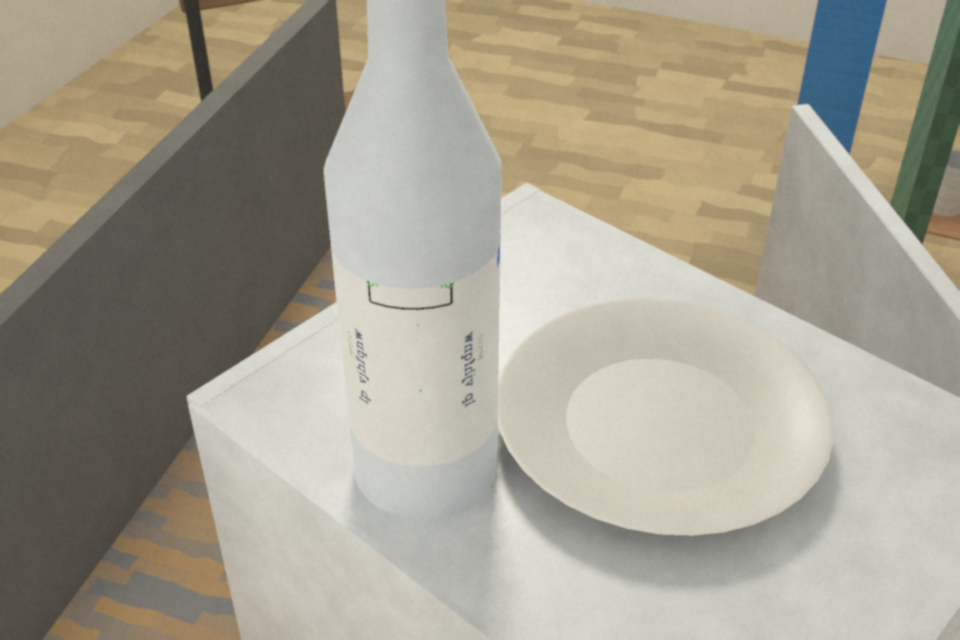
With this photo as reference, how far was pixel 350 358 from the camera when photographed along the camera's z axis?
0.54m

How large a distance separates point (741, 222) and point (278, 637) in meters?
2.28

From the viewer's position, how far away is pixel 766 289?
1.00 m

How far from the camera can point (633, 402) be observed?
64.6 cm

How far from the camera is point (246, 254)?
1060mm

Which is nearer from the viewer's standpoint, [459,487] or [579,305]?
[459,487]

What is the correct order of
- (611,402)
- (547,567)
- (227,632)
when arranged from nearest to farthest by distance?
(547,567) → (611,402) → (227,632)

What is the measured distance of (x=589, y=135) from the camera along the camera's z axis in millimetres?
3146

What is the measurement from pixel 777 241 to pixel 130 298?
0.52 m

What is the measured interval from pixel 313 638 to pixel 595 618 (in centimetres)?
22.3

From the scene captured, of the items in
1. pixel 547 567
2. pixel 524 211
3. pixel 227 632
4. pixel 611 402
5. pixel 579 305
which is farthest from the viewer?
pixel 227 632

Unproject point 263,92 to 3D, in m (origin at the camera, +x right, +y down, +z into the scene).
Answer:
(-0.191, -0.201, 1.026)

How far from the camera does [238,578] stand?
736 millimetres

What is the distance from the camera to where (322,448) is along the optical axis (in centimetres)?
62.5

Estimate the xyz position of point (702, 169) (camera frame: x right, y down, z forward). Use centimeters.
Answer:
(57.9, -39.2, 301.7)

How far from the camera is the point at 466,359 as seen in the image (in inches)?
20.73

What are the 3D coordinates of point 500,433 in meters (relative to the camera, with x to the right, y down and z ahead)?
(0.011, 0.062, 0.634)

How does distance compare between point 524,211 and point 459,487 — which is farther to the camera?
point 524,211

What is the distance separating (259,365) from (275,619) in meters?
0.17

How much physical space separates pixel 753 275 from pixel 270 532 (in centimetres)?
216.3

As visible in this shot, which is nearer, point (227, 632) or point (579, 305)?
point (579, 305)

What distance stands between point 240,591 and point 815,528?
36.8cm

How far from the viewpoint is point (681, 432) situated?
629mm
